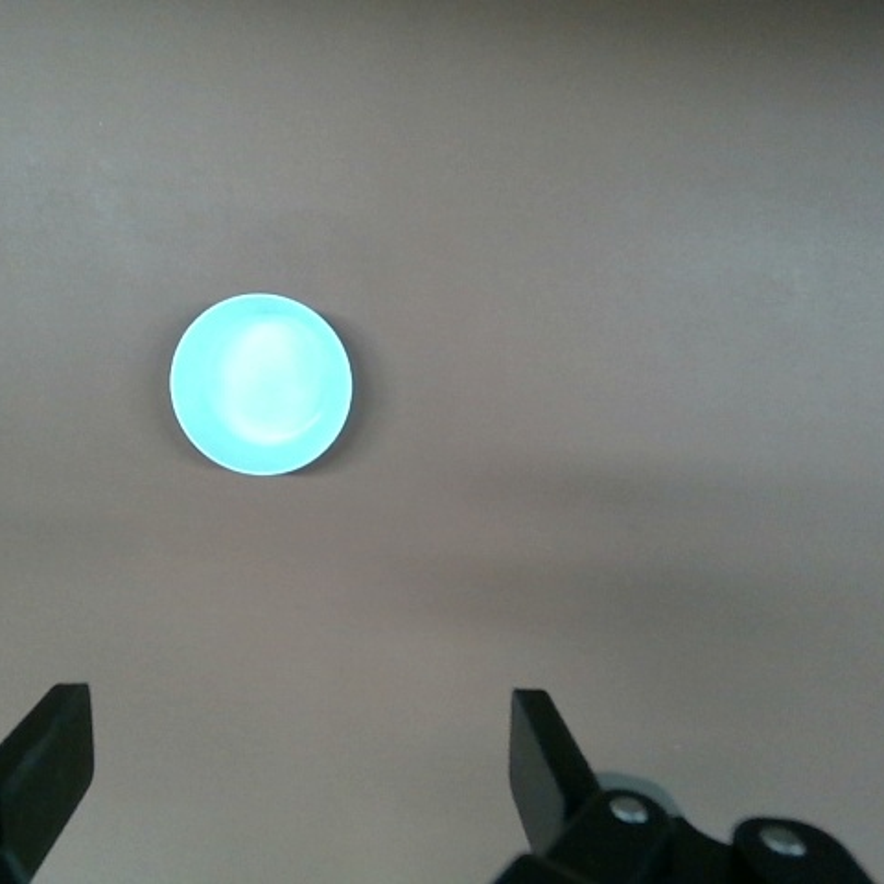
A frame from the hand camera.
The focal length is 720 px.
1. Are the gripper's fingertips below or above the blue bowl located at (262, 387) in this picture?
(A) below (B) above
A
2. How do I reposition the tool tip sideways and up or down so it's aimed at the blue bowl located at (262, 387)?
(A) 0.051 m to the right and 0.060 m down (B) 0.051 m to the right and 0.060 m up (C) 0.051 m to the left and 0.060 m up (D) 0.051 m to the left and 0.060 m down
C
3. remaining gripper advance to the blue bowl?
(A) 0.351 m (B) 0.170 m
A
